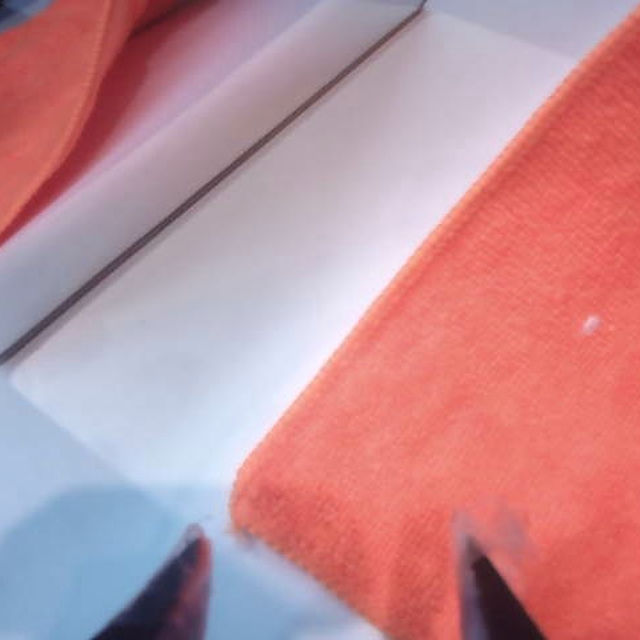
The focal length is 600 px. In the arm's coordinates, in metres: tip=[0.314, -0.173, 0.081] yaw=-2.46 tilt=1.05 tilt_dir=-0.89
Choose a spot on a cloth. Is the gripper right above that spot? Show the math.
Cloth: at (583, 359)
Going straight down, the gripper lands at: (343, 601)
Error right in the picture ≈ 0.061 m
Error up in the picture ≈ 0.060 m
Picture right, in the arm's axes = (cos(yaw), sin(yaw)) = (cos(-2.46), sin(-2.46)) = (-0.777, -0.630)
Picture up, in the arm's axes = (-sin(yaw), cos(yaw)) = (0.630, -0.777)
Move = error right × picture right + error up × picture up = 0.061 × (-0.777, -0.630) + 0.060 × (0.630, -0.777) = (-0.010, -0.085) m
Goal = tip + move = (0.314, -0.173) + (-0.010, -0.085) = (0.304, -0.258) m
Length of the move = √((-0.010)² + (-0.085)²) = 0.086 m
Lined up (within 0.02 m)? 0.086 ≥ 0.02, so no
